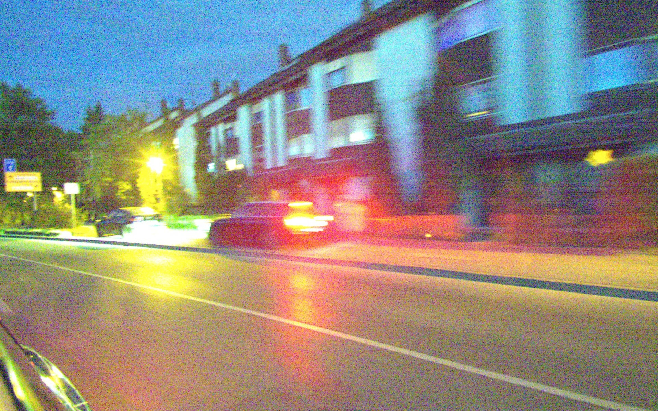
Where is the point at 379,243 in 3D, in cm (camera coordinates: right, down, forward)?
(177, 118, 1081)

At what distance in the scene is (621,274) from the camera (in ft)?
19.0

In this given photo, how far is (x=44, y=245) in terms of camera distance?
1656cm

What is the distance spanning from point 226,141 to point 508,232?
22688 mm

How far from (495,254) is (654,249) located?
9.91ft

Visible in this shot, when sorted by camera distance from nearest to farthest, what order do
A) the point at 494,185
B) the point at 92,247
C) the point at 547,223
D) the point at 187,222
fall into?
the point at 547,223, the point at 494,185, the point at 92,247, the point at 187,222

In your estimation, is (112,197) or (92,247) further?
(112,197)

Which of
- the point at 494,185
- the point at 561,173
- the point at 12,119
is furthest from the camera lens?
the point at 12,119

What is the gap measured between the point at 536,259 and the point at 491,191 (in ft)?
16.2

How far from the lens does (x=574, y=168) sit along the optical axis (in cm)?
1005

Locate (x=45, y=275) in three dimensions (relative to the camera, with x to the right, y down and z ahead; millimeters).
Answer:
(-6692, 1674, 8213)

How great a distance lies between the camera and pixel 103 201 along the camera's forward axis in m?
30.9

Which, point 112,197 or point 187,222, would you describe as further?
point 112,197

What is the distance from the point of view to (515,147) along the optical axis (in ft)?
31.6

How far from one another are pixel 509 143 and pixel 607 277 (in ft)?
17.2

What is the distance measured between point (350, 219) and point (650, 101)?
8.50 meters

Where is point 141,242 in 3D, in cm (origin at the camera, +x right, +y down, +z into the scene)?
(-787, 159, 1470)

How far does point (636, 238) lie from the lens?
722 centimetres

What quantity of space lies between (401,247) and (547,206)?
389cm

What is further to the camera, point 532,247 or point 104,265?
point 104,265

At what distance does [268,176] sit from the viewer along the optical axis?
21018 millimetres

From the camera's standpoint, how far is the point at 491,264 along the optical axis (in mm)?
6964

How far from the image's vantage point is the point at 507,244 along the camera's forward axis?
349 inches
